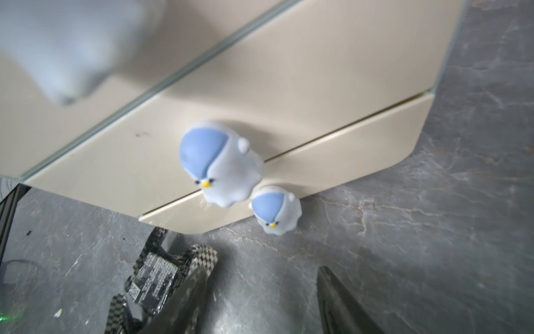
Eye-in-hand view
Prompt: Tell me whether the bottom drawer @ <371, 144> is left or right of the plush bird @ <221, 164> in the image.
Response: right

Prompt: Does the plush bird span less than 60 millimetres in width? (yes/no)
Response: yes

